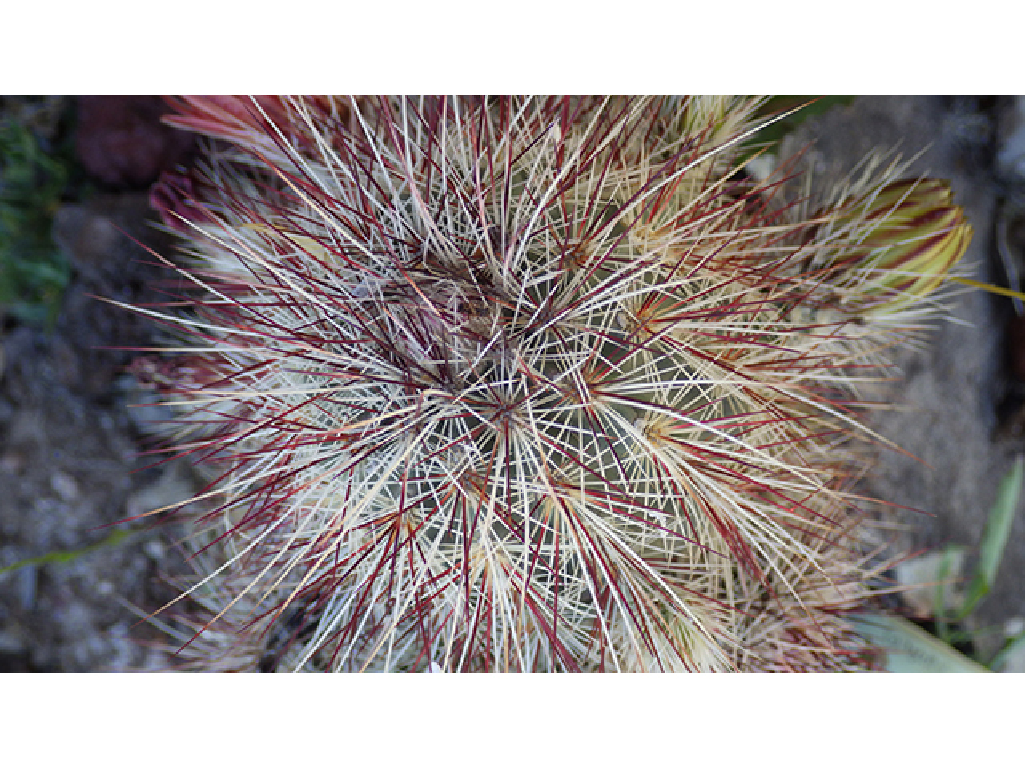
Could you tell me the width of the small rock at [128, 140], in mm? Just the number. 18
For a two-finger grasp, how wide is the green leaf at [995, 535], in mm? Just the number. 4
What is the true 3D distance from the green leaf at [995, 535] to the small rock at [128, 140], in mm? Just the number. 160
